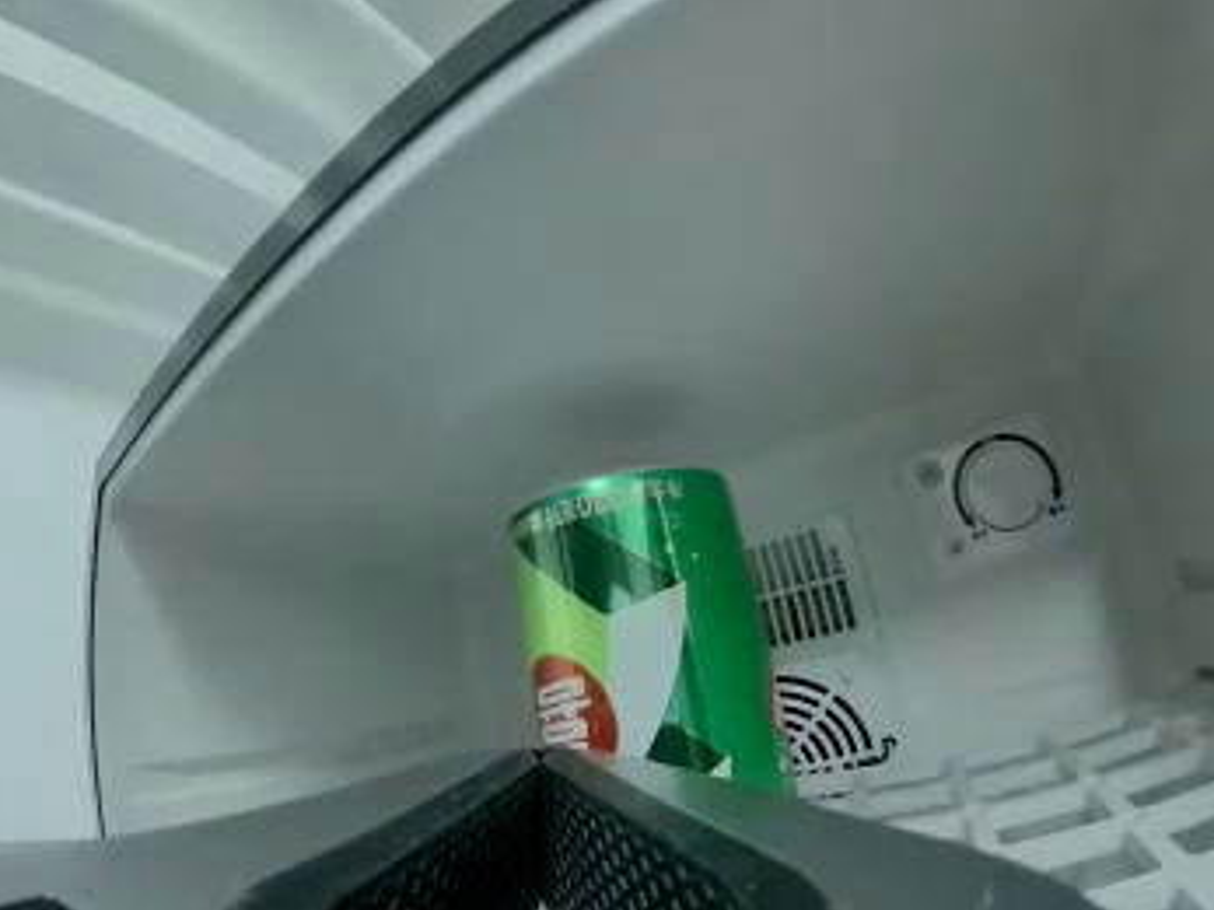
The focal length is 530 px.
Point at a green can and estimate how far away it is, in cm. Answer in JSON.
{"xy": [641, 624], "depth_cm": 11.6}
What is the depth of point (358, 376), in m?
0.136
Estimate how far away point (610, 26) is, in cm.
6.3
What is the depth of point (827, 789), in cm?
18.9
